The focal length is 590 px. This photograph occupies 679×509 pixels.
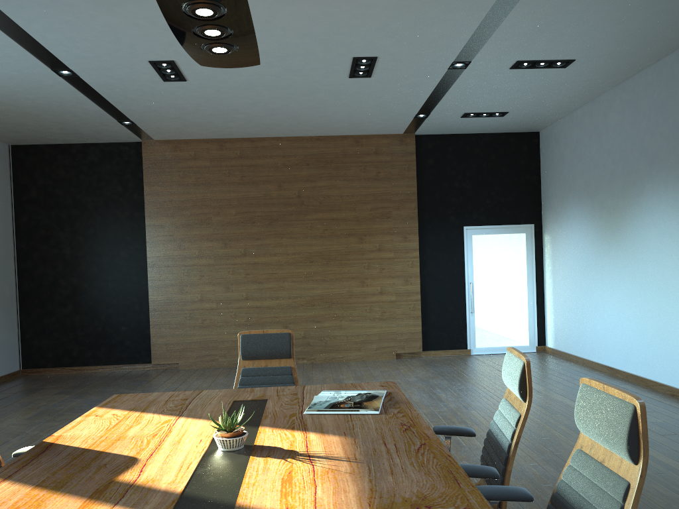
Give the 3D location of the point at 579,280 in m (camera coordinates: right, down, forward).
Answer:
(3.53, -0.02, 8.62)

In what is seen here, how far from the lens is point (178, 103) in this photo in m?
7.45

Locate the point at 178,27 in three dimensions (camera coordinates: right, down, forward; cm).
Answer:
(-65, -102, 236)

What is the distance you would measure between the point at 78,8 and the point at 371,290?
607 cm

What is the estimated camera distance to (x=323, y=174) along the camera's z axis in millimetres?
9596

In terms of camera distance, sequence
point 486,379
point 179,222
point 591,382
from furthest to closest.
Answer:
point 179,222 > point 486,379 > point 591,382

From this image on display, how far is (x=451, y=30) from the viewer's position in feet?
17.9

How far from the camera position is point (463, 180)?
982 cm

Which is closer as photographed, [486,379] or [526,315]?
[486,379]

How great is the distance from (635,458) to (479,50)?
5.16 m

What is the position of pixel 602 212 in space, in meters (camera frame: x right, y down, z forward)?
(3.53, -0.93, 7.89)

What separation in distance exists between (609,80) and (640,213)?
1.68m

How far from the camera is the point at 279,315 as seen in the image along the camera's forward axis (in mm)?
9606

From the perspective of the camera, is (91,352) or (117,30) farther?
(91,352)

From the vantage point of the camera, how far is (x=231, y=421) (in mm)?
2480

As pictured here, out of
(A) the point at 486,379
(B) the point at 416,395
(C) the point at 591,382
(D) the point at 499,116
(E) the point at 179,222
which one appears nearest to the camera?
(C) the point at 591,382

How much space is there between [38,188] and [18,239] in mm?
882

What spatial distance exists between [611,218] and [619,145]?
93 centimetres

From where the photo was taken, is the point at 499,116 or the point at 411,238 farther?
the point at 411,238

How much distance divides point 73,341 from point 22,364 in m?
0.89

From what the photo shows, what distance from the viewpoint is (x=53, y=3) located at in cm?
464

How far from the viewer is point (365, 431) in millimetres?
2662

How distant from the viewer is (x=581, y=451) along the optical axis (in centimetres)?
209
